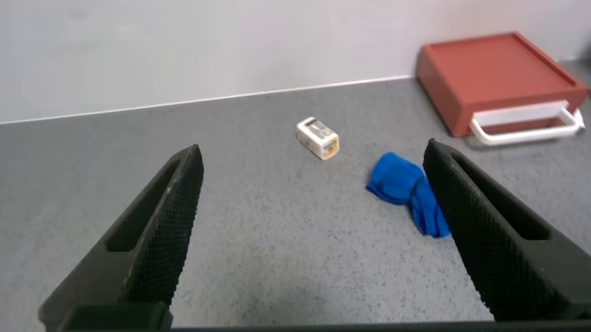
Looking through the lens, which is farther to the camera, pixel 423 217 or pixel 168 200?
pixel 423 217

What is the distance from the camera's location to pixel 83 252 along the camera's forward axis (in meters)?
0.492

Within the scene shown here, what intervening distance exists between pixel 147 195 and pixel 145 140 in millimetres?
662

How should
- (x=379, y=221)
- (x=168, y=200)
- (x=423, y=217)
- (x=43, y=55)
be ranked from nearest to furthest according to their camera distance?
(x=168, y=200) → (x=423, y=217) → (x=379, y=221) → (x=43, y=55)

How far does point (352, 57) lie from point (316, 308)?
523 mm

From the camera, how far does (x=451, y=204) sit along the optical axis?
4.00 inches

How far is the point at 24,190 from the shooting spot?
0.624 metres

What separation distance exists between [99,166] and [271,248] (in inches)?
17.57

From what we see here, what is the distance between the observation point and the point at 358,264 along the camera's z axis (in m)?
0.415

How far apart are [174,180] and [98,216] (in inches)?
21.95

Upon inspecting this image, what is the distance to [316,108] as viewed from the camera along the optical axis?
66.8cm

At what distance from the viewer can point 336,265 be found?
418 mm

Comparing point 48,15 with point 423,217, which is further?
point 48,15

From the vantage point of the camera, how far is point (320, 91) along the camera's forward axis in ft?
2.326

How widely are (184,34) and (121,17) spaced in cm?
12.9

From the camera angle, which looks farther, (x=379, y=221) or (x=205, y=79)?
(x=205, y=79)

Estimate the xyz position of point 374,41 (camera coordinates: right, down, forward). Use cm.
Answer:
(18.2, -26.7, 64.0)

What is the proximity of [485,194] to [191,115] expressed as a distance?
27.88 inches

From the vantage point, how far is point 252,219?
491mm

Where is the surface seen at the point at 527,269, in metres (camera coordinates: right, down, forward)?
(0.055, 0.024, 0.068)

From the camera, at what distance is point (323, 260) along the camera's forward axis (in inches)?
16.73

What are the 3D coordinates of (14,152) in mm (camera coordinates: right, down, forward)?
(-677, -30, 725)

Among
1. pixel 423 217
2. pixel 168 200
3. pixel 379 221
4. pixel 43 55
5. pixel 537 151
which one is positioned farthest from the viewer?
pixel 43 55
